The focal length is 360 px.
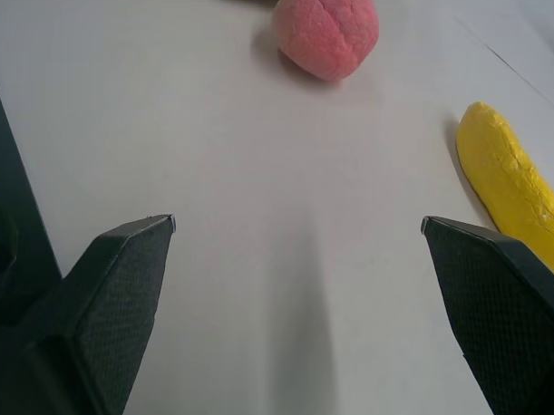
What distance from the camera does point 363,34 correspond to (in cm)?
20.2

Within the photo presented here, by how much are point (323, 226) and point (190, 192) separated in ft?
0.210

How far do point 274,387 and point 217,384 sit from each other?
20 millimetres

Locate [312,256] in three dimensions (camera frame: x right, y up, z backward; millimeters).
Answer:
(16, -22, -161)

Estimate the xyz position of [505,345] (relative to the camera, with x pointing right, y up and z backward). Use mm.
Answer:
(43, -26, -66)

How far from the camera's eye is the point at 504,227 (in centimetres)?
21.3

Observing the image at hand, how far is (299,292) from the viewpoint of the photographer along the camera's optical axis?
149 millimetres

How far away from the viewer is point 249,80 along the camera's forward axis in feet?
0.715

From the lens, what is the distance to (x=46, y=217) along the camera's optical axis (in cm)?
13.2

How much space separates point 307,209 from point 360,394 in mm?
83

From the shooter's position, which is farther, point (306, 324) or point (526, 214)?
point (526, 214)

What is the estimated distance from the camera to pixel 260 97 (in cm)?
21.2

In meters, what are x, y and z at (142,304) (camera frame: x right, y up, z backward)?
(-0.029, -0.021, -0.077)

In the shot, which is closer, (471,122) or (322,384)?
(322,384)

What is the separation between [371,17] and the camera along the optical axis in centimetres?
20.1

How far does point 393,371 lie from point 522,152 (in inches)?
6.06

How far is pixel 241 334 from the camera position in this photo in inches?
5.14

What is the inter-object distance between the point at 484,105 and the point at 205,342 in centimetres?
22.2

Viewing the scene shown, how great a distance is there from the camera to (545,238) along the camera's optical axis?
0.196 meters

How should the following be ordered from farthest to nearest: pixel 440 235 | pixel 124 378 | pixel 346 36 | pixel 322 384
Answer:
pixel 346 36
pixel 322 384
pixel 440 235
pixel 124 378

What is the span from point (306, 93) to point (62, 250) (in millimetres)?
163

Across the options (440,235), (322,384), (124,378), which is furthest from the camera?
(322,384)

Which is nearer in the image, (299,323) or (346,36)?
(299,323)
